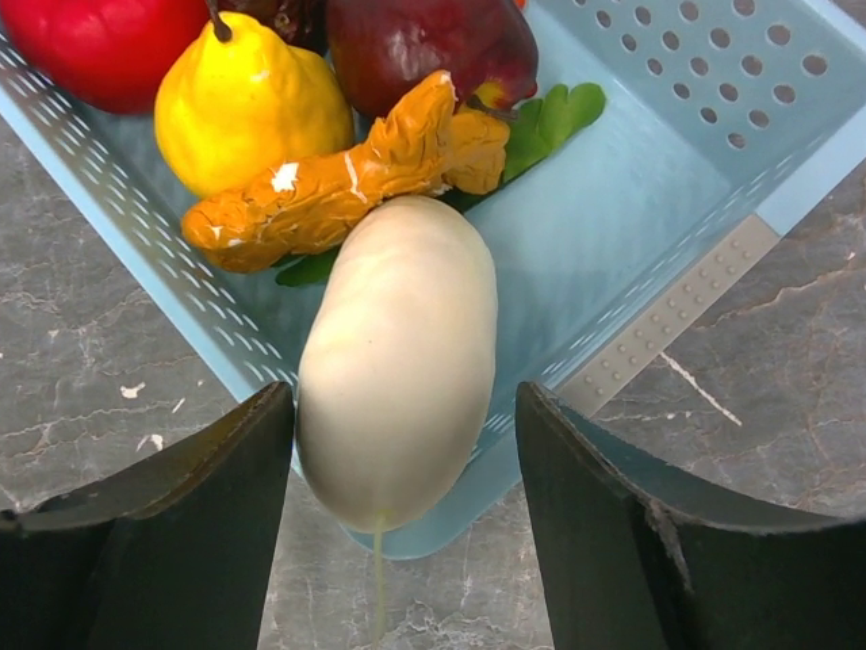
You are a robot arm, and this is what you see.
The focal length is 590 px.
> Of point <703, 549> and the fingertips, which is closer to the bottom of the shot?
Point <703, 549>.
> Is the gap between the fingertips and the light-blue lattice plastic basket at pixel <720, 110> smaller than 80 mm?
No.
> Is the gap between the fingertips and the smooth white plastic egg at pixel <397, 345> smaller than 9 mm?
No.
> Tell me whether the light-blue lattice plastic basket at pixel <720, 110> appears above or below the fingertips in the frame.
Above.
